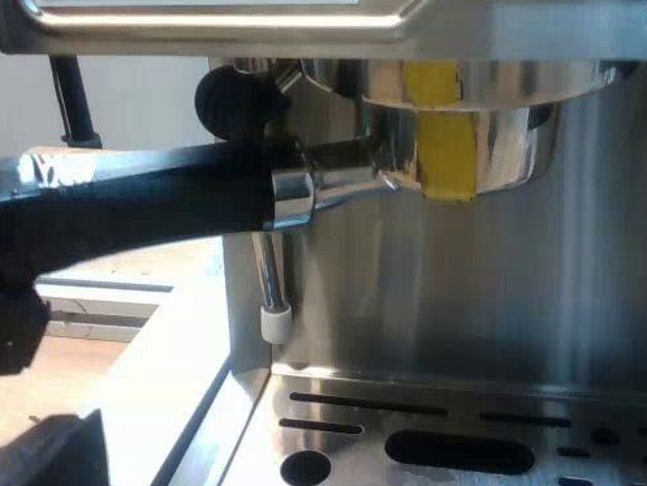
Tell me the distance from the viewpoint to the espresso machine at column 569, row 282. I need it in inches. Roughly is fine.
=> 12 in
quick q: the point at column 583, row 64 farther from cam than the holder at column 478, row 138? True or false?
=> False
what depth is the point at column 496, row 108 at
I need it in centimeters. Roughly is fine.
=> 18 cm
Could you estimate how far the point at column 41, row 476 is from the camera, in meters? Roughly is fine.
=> 0.08 m
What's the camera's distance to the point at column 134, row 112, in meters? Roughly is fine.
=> 1.27 m
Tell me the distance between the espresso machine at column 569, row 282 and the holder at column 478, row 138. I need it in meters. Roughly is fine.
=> 0.11 m
